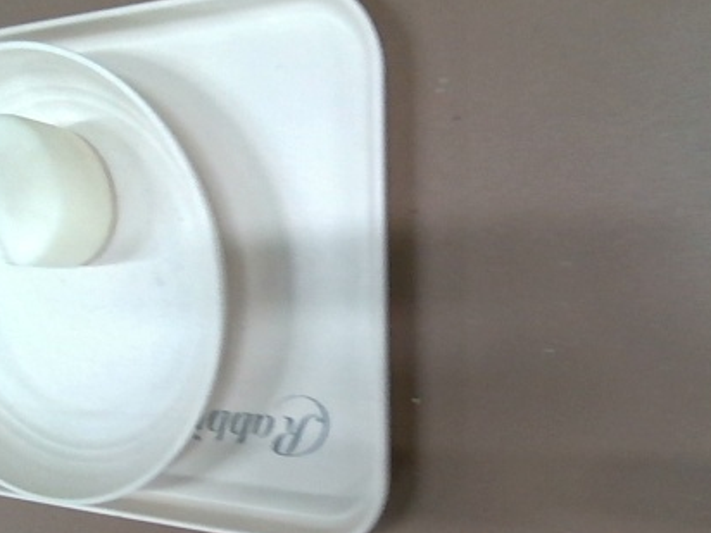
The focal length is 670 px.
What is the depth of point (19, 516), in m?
0.361
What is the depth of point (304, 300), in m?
0.271
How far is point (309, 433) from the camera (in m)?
0.281
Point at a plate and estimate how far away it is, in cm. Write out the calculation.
Pixel: (68, 376)
Endpoints: (47, 45), (47, 499)
Span in the image = 499 - 45 = 454 px
Physical span ≈ 20.5 cm
Depth = focal length · physical span / span in the image = 670 · 20.5 / 454 = 30.3 cm
